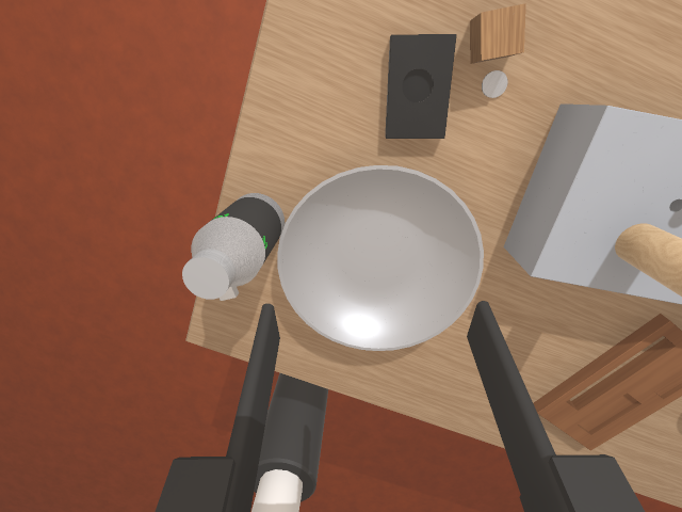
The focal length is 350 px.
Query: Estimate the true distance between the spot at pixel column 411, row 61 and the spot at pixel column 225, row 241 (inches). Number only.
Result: 7.3
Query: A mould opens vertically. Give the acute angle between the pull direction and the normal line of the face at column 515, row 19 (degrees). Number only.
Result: 0
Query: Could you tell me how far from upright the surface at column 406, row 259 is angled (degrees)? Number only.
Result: 90
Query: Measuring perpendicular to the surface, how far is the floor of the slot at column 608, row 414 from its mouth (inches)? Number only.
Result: 0.2
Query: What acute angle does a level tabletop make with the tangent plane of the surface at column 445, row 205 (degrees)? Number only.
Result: 49
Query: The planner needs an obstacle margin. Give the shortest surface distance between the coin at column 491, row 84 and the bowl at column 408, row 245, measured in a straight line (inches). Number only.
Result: 3.1
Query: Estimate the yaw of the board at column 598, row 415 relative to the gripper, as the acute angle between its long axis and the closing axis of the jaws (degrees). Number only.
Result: 52
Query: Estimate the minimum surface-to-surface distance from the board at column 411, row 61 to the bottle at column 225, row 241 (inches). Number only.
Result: 4.4
